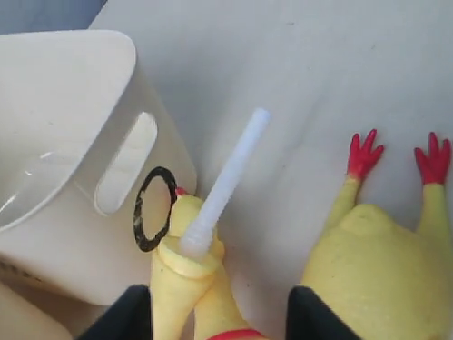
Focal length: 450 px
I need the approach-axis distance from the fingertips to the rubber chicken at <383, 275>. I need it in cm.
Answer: About 10.4 cm, forward only.
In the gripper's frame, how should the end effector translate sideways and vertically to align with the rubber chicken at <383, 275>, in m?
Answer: It's 0.086 m right and 0.048 m down.
